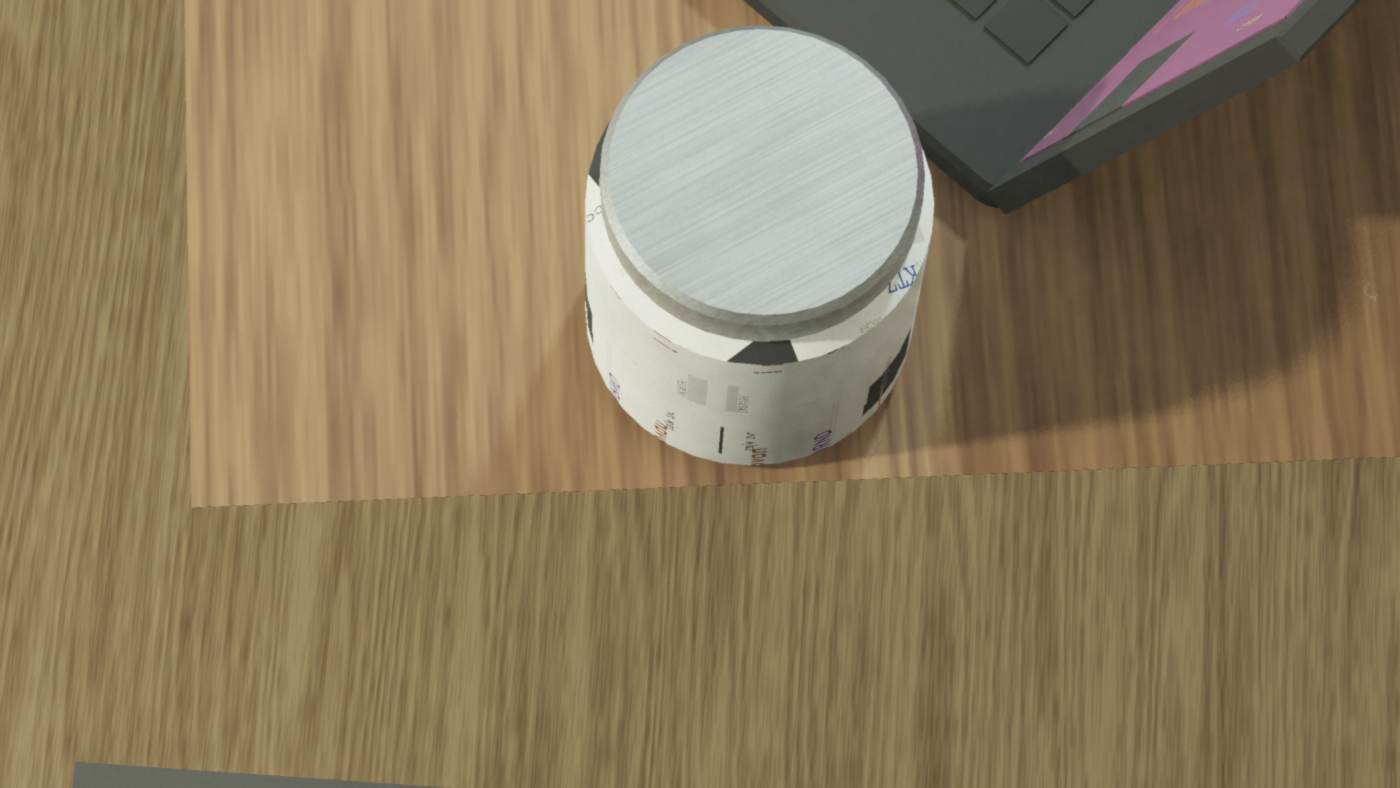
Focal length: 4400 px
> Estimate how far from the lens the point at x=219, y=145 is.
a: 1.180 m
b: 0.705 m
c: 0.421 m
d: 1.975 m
a
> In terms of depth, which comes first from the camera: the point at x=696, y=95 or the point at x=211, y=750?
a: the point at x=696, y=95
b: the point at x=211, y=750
a
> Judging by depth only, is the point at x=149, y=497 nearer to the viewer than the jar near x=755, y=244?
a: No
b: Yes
a
